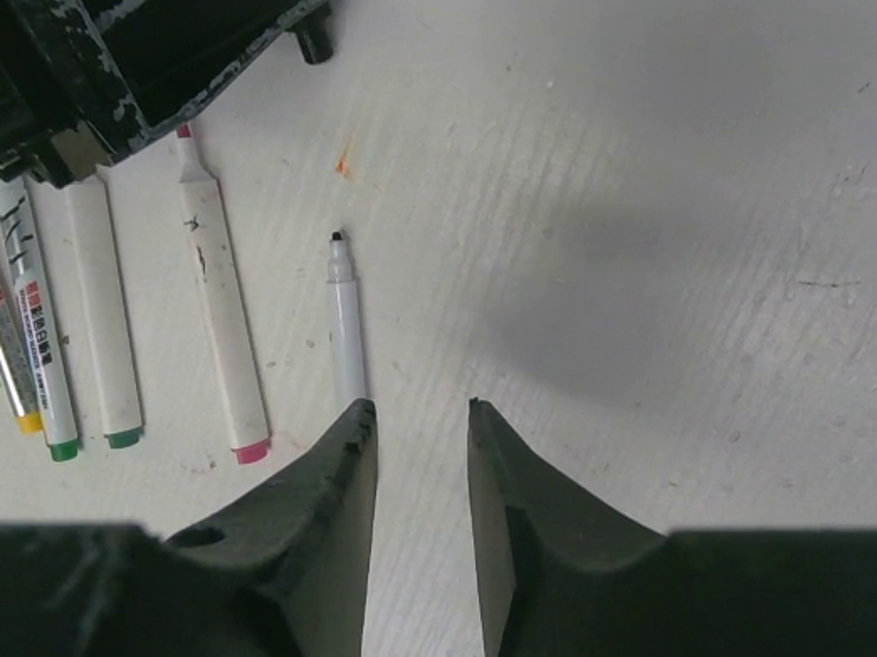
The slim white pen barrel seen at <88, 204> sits 14.3 cm from the gripper's fingertips.
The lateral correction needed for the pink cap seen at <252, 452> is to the left.
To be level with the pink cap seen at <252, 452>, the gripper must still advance 2.6 cm.
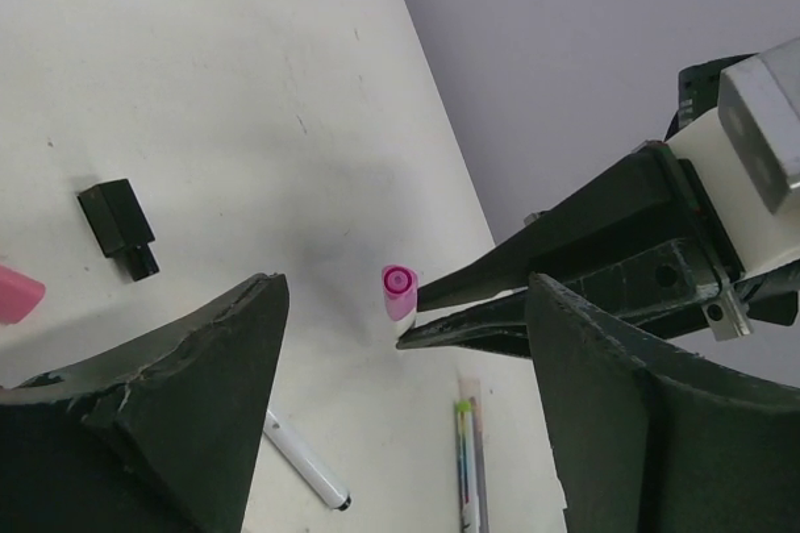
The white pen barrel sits 9.7 cm from the gripper's fingertips.
